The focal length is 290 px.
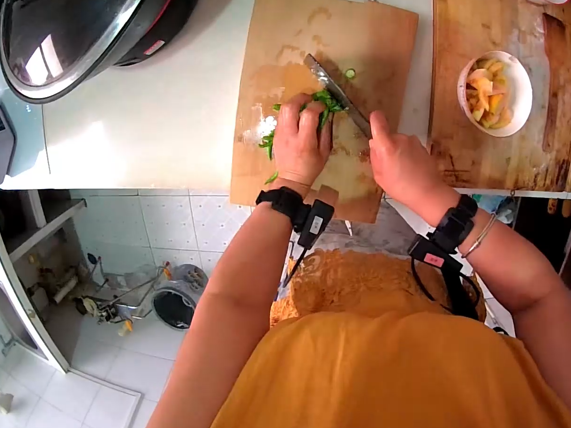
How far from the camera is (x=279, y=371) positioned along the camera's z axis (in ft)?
0.67

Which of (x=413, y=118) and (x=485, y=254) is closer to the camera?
(x=485, y=254)

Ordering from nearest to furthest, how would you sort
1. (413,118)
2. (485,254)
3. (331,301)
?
1. (485,254)
2. (331,301)
3. (413,118)

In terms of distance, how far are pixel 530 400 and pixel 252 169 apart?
0.46m

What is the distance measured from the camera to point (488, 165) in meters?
0.41

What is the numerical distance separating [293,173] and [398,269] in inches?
8.00

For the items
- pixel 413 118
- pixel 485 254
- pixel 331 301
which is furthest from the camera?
pixel 413 118

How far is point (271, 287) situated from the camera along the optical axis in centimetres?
34.1

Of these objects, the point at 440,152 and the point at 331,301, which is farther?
the point at 440,152

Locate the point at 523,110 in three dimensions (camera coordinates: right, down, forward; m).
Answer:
(0.354, -0.156, 0.306)

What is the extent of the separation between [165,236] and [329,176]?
120.5cm

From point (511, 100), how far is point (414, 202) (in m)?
0.25

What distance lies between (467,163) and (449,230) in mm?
200

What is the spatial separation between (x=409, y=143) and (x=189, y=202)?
45.96 inches

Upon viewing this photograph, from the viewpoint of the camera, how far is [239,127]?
0.43 meters

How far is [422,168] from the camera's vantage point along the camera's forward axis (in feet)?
0.99

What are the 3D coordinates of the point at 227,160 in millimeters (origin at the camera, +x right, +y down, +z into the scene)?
(-94, -85, 456)

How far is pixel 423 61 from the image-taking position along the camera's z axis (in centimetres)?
36.7

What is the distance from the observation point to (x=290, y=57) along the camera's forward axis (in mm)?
377

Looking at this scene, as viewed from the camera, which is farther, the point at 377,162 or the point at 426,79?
the point at 426,79

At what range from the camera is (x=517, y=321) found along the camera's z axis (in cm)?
24.1

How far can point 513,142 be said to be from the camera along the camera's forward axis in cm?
38.5

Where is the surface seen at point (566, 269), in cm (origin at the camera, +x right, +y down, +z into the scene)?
(86.7, 19.1, 57.1)
